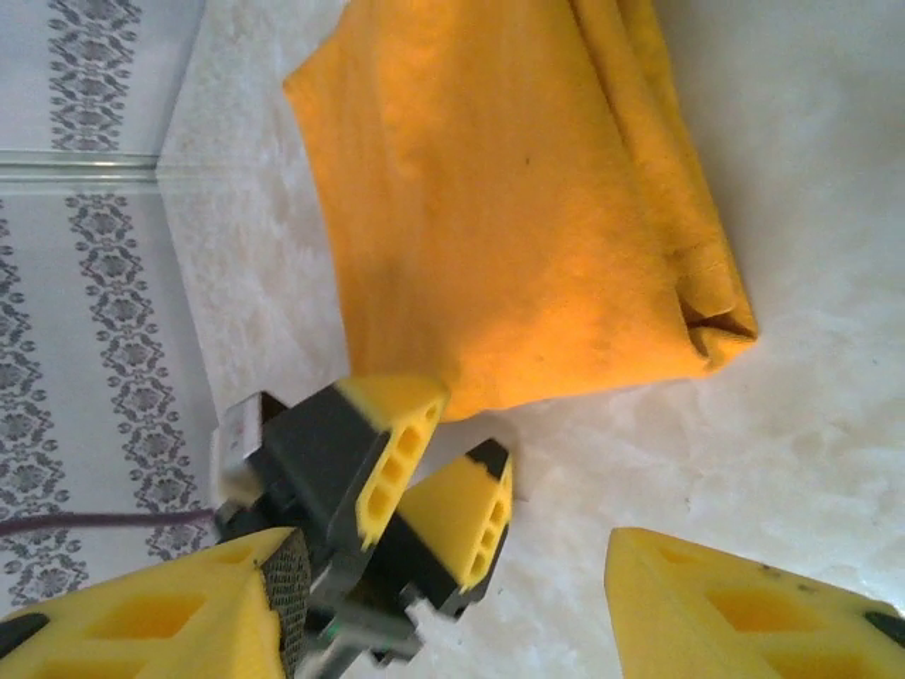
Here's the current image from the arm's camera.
- Measured only along the gripper's pointing direction, how far away from the fingertips is the orange cloth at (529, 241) (inches)? A rough figure will do.
= 5
- gripper cam: up or down to line up with the orange cloth?
= up
- State the lateral offset of the orange cloth with respect to the gripper tips. I need it in inches. A rough figure will do.
= 1 right
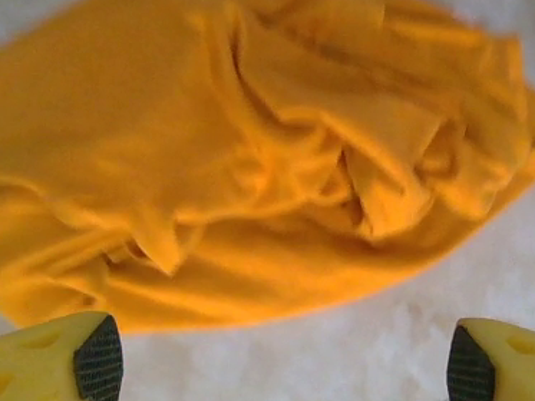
- Measured only along the gripper's pointing direction, how far away from the fingertips is the orange cloth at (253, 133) (inches)? A rough figure will do.
= 5
